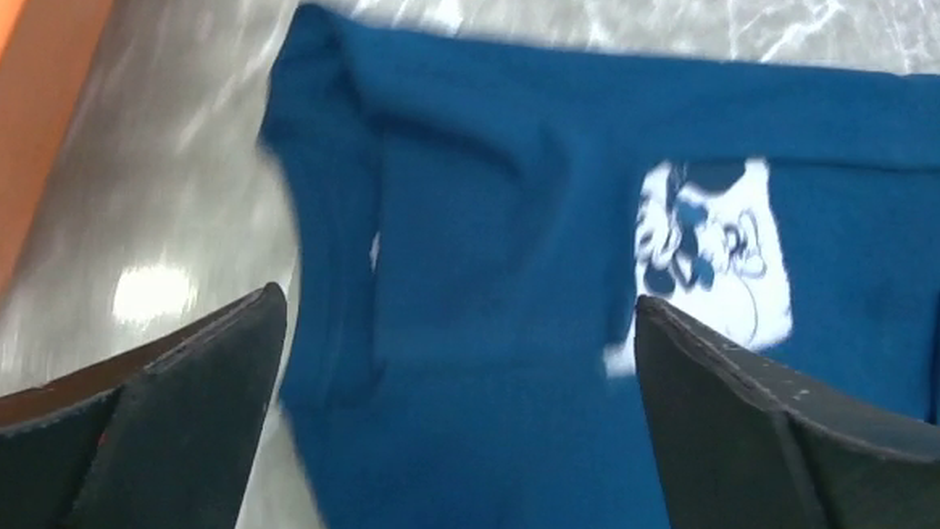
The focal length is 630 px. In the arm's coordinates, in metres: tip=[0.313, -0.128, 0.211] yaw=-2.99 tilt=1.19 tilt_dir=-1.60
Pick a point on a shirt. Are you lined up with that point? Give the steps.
Shirt: at (486, 212)
Where the gripper would land if lowered straight down: (310, 355)
Gap right in the picture ~ 0.092 m
Gap up in the picture ~ 0.086 m
Picture right, in the arm's axes = (cos(yaw), sin(yaw)) = (cos(-2.99), sin(-2.99)) = (-0.989, -0.151)
Picture up, in the arm's axes = (-sin(yaw), cos(yaw)) = (0.151, -0.989)
Move = gap right * picture right + gap up * picture up = 0.092 * (-0.989, -0.151) + 0.086 * (0.151, -0.989) = (-0.078, -0.099) m
Target = tip + move = (0.313, -0.128) + (-0.078, -0.099) = (0.235, -0.227) m
Distance to move = sqrt((-0.078)**2 + (-0.099)**2) = 0.126 m
Lined up (within 0.02 m)? 0.126 >= 0.02, so no
